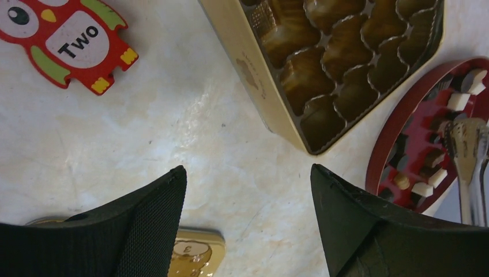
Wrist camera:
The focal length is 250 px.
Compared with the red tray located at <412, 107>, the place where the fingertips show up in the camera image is lower.
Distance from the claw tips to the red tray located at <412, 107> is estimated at 0.282 meters.
